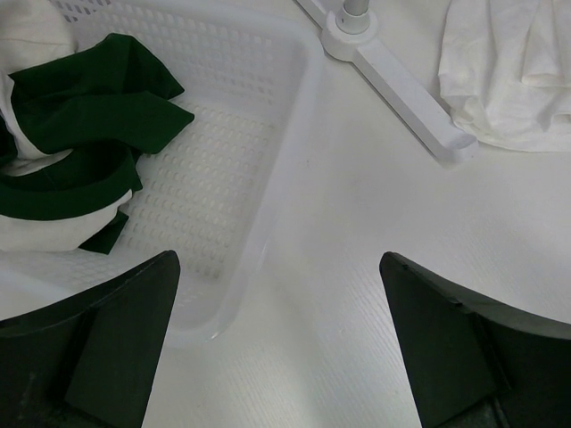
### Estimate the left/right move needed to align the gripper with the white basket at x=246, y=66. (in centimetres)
left by 3.8

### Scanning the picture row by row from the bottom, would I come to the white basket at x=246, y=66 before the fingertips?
no

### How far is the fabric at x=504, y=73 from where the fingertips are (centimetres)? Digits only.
36.0

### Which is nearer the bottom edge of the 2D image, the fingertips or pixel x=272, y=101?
the fingertips

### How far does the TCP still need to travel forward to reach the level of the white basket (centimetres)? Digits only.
23.7

